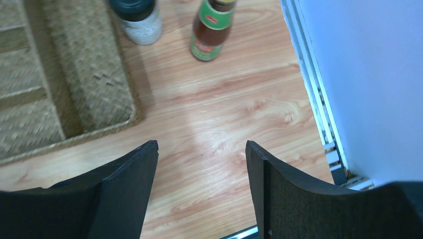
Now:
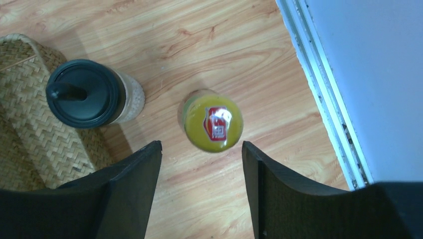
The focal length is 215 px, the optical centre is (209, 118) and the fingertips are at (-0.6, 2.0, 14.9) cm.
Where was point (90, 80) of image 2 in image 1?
out of view
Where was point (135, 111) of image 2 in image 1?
[154, 34]
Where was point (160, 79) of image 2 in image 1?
[176, 18]
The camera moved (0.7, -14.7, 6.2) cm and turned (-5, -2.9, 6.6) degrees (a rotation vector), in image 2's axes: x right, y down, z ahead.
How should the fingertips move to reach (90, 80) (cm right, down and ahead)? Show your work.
Same point in image 1: out of view, so can't triangulate
Estimated depth ≈ 18.1 cm
Right of the camera = (x - centre x) × depth / focal length = (90 - 209) × 18.1 / 215 = -10.0 cm
Down from the camera = (y - centre y) × depth / focal length = (80 - 118) × 18.1 / 215 = -3.2 cm
Offset = (right, down, depth) - fingertips = (-10.0, -3.2, 18.1) - (-0.6, 2.0, 14.9) = (-9.4, -5.2, 3.2) cm
Between the fingers? no
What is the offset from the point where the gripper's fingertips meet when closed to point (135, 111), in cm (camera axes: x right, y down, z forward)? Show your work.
Same point in image 1: (154, 34)
Lens distortion: small
Without the rotation = (154, 34) rotated by (5, 2.9, -6.6) degrees = (153, 19)
Parallax in y = 19 - 111 = -92 px
Pixels from centre = 19 - 118 = -99 px
Depth = (focal length × move down - pixels from centre × move ahead) / parallax = (215 × (-14.7) - (-99) × 6.2) / (-92) = (-3160.5 - (-613.8)) / (-92) = -2546.7 / (-92) = 27.7 cm
Right of the camera = (x - centre x) × depth / focal length = (135 - 209) × 27.7 / 215 = -9.5 cm
Down from the camera = (y - centre y) × depth / focal length = (111 - 118) × 27.7 / 215 = -0.9 cm
Offset = (right, down, depth) - fingertips = (-9.5, -0.9, 27.7) - (-0.6, 2.0, 14.9) = (-8.9, -2.9, 12.8) cm
Between the fingers? no
